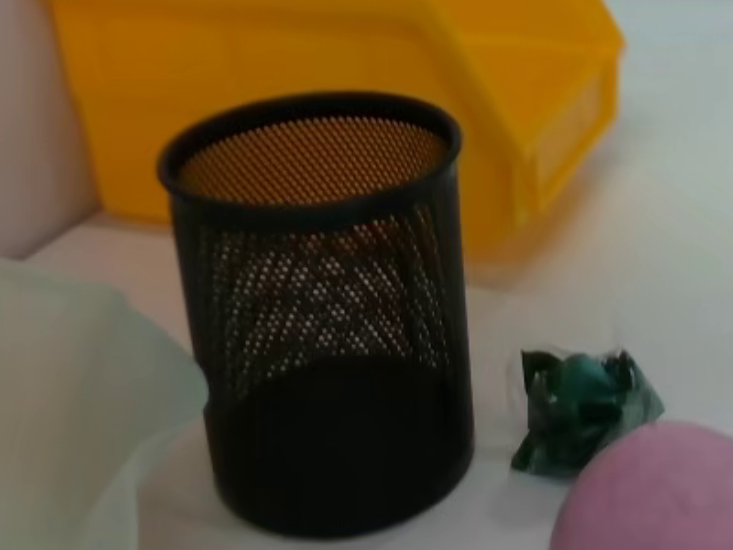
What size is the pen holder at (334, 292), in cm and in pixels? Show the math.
Real size ≈ 12.8 cm
Edge pixels: (307, 96), (327, 536)
Size in pixels = √((327 − 307)² + (536 − 96)²) = 440 px
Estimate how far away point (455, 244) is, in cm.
31.1
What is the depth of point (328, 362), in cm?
29.3
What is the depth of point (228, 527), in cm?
31.9
